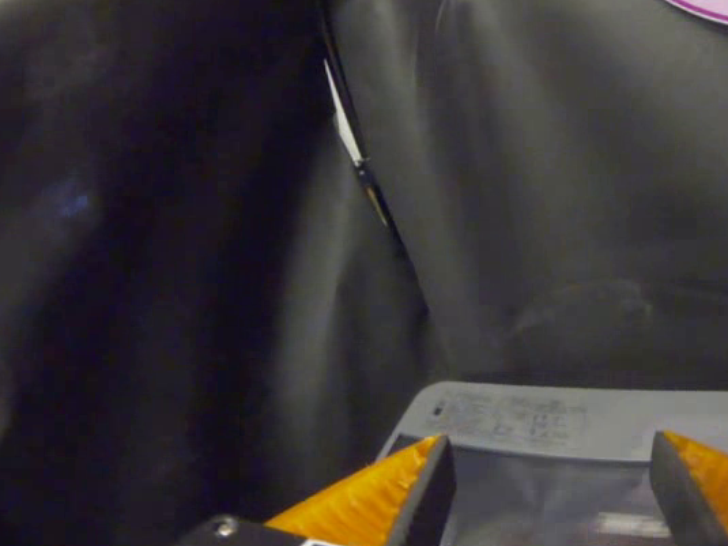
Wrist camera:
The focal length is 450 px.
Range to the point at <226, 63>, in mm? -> 280 mm.
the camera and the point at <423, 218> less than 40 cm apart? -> Yes.
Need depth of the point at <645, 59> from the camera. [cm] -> 18.4 cm.
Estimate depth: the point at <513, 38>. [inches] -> 8.7 in.
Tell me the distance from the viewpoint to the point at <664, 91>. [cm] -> 18.6 cm.
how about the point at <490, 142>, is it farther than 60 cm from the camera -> No.
